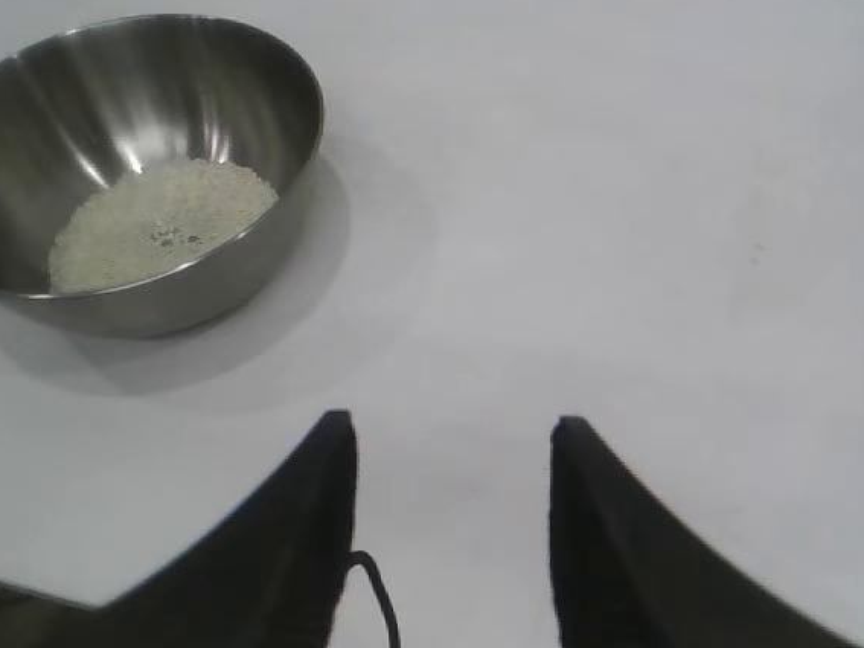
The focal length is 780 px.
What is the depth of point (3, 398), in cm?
39.3
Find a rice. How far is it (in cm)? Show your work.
Location: (159, 217)
Endpoints: (50, 277), (251, 169)
Size in the image = sqrt((251 - 50)^2 + (277 - 169)^2) = 228 px
Actual size: about 12.5 cm
Depth = focal length * actual size / size in the image = 780 * 12.5 / 228 = 42.8 cm
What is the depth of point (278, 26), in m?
0.594
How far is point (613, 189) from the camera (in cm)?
47.1
